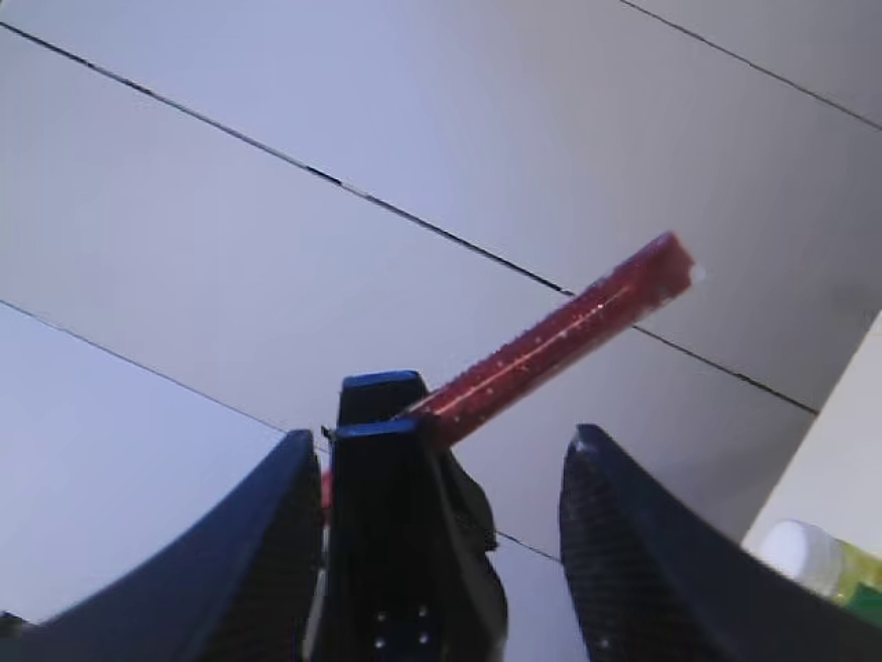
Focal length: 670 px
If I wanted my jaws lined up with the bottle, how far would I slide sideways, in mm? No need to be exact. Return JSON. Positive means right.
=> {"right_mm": 181}
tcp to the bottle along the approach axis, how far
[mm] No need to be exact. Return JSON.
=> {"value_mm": 130}
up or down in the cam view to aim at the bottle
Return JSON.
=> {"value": "down"}
